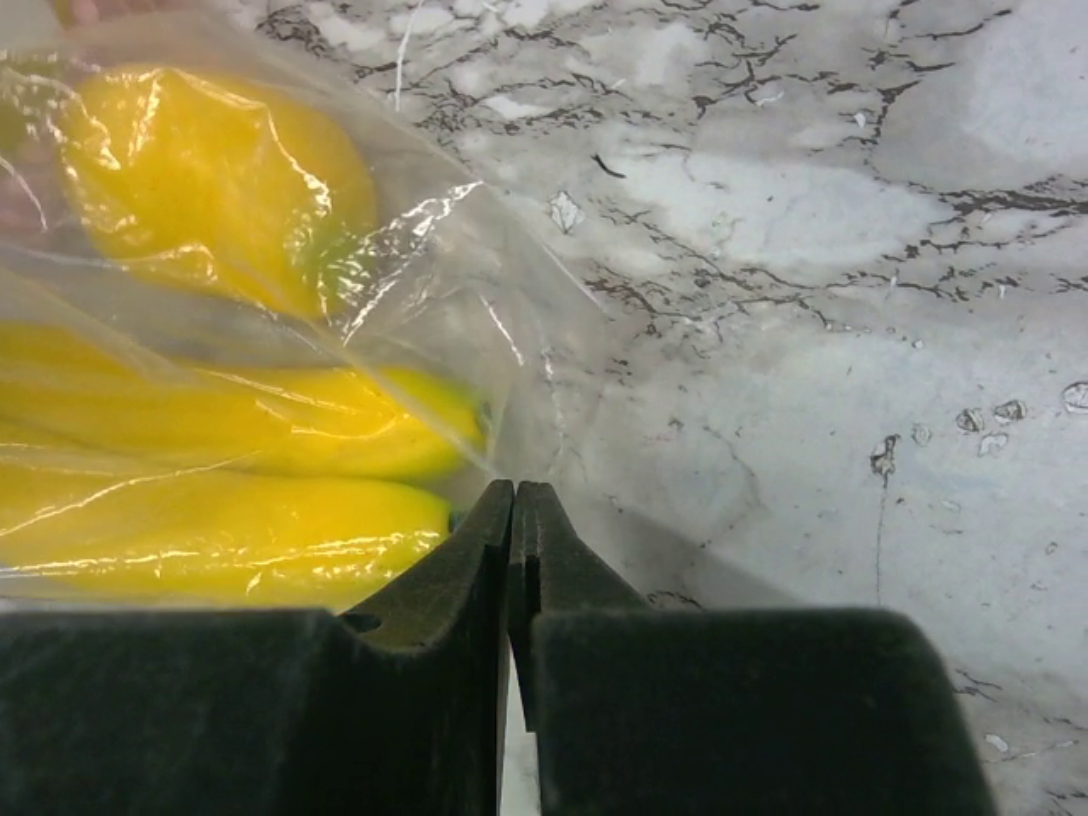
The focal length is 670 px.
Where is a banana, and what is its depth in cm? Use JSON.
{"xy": [262, 420], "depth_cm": 17.0}
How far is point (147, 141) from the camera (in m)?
0.18
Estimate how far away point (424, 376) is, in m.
0.17
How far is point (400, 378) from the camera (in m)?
0.17
